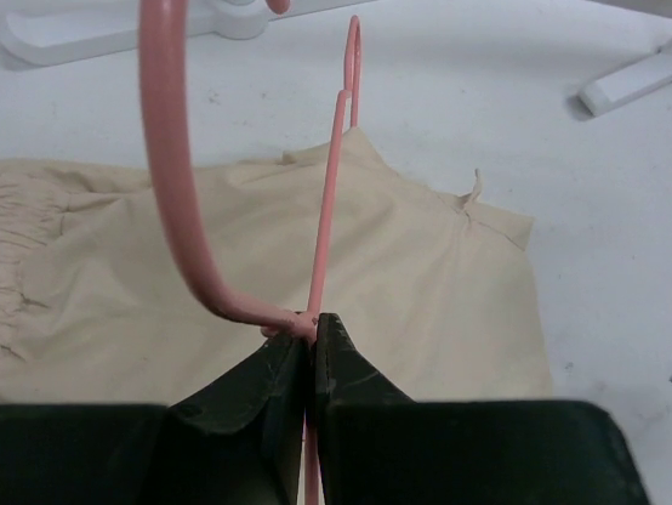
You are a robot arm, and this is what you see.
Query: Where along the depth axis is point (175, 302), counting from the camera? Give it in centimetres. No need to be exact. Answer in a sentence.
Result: Point (175, 302) appears at a camera distance of 33 cm.
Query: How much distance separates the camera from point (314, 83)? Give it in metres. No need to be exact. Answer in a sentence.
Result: Point (314, 83) appears at a camera distance of 0.42 m.
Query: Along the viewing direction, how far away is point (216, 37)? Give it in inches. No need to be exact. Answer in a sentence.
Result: The distance from the camera to point (216, 37) is 17 in.
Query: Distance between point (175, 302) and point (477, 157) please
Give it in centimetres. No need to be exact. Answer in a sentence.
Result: A straight line from point (175, 302) to point (477, 157) would be 29 cm long.
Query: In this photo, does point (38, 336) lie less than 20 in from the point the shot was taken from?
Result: yes
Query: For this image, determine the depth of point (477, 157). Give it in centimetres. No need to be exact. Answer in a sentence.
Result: Measured from the camera, point (477, 157) is 44 cm away.
